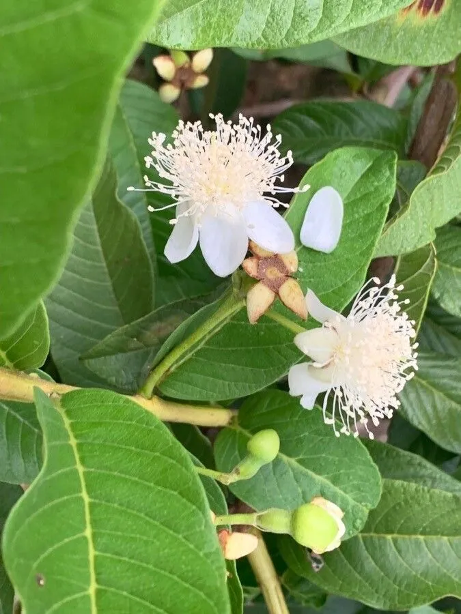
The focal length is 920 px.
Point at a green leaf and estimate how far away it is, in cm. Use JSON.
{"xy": [315, 272], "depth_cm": 19.4}
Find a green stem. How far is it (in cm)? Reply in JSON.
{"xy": [191, 341], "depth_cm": 18.0}
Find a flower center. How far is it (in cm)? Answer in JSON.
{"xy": [218, 166], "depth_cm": 19.4}
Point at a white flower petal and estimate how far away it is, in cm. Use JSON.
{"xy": [323, 220], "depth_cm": 19.1}
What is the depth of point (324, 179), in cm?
19.3
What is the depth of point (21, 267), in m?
0.133
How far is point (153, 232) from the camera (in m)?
0.253
